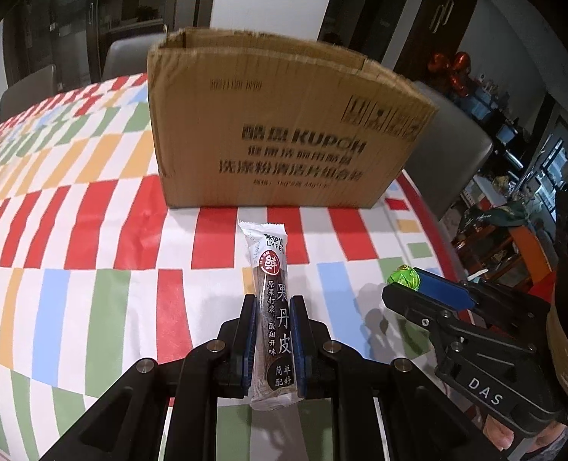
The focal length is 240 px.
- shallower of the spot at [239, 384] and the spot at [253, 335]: the spot at [239, 384]
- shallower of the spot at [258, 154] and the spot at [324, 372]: the spot at [324, 372]
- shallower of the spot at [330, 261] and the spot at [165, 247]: the spot at [165, 247]
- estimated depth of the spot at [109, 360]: 12.0cm
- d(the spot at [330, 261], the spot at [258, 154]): 11.8cm
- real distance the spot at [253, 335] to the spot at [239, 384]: 2.7cm
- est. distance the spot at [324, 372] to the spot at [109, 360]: 16.2cm
